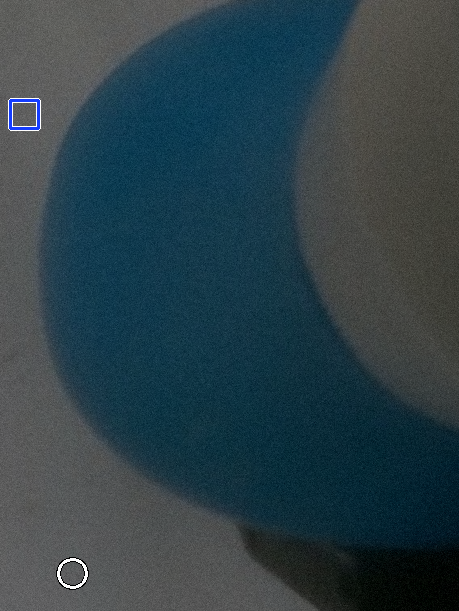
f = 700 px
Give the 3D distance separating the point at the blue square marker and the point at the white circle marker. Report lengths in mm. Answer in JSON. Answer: {"value_mm": 168}
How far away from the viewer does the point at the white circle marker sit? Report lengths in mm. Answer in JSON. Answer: {"value_mm": 241}
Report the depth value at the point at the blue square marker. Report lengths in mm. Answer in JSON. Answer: {"value_mm": 269}
